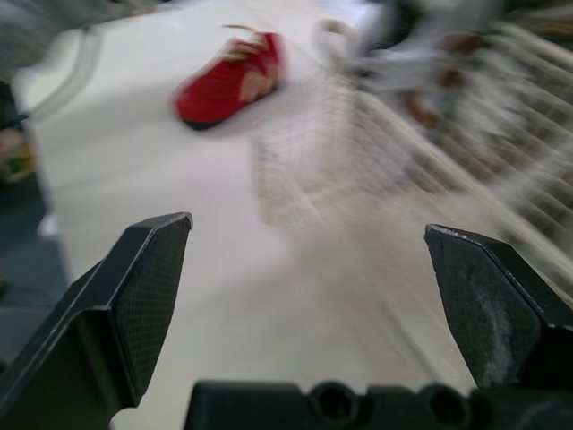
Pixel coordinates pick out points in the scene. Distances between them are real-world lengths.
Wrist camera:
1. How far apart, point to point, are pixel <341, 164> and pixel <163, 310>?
284 mm
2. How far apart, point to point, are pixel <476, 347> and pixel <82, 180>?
381 mm
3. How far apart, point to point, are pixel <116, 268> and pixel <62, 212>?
316 mm
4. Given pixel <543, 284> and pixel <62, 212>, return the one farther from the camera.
pixel <62, 212>
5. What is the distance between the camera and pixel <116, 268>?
66 mm
